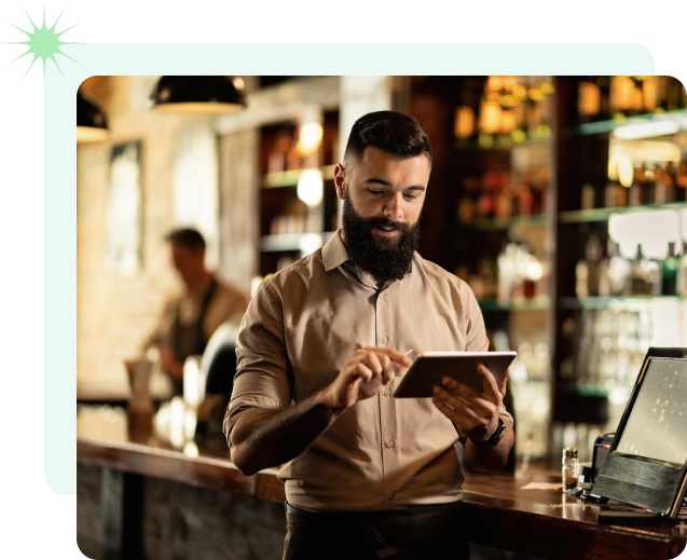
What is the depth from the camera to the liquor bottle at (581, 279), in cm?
489.5
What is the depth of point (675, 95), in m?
4.527
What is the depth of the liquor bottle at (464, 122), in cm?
555.9
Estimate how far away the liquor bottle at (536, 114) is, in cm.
519.9
